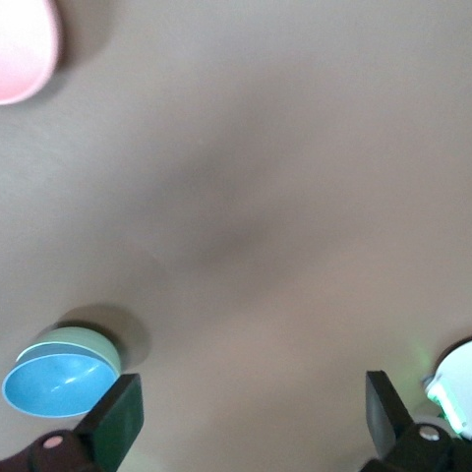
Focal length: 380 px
Is the green bowl seen at (86, 345) found on the right side of the jaws from the camera's view?
Answer:
Nope.
How much more forward travel do the fingers need to be level with the green bowl seen at (86, 345)? Reply in plain English.
Answer:
Projected onto the approach axis, the distance from the fingertips to the green bowl seen at (86, 345) comes to 0.318 m.
